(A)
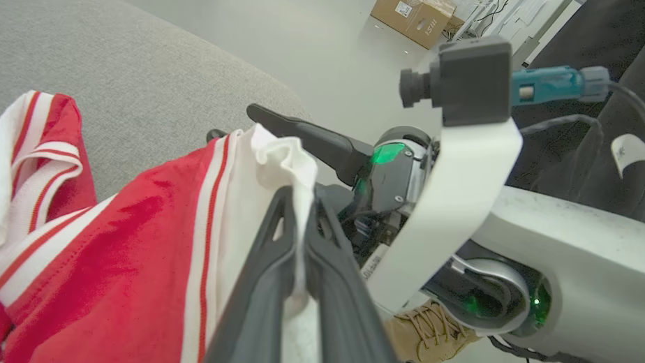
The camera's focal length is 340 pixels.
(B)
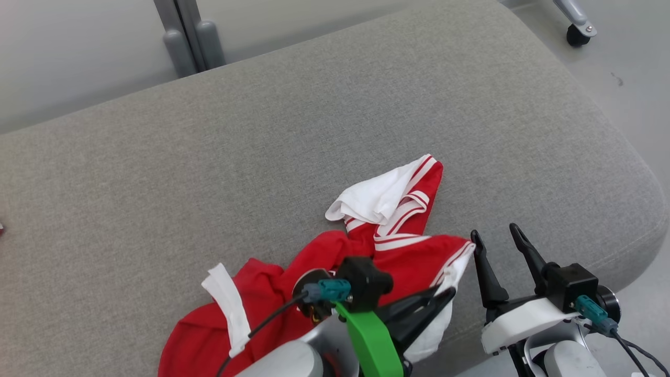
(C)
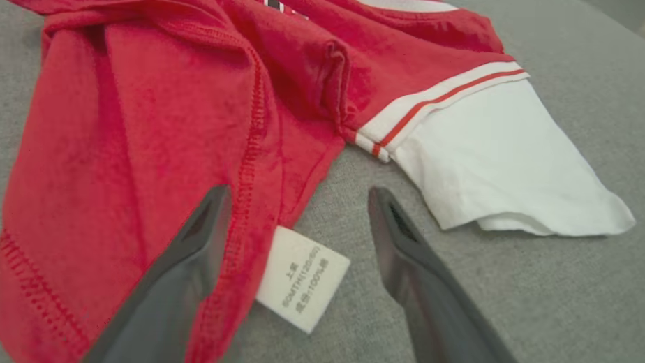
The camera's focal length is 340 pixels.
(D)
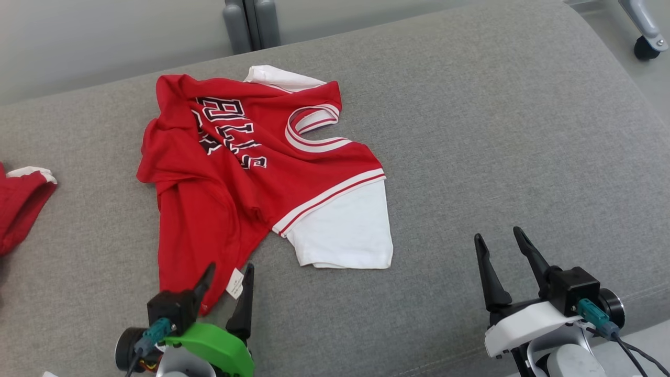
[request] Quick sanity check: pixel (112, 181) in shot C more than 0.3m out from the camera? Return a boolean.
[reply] false
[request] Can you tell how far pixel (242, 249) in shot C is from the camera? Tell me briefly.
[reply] Roughly 0.115m from the viewpoint.
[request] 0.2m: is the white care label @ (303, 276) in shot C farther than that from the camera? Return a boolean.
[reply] false
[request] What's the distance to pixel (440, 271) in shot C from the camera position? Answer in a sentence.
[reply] It's 0.077m away.
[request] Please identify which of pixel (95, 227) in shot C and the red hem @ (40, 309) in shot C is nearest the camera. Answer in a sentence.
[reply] Pretty sure it's the red hem @ (40, 309) in shot C.
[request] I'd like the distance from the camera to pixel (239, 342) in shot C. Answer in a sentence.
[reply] It's 0.112m away.
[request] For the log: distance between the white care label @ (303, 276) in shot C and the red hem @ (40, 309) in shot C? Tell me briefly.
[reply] Somewhere around 0.081m.
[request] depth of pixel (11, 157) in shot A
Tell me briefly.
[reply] About 0.172m.
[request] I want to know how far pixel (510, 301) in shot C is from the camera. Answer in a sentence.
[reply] It's roughly 0.152m from the lens.
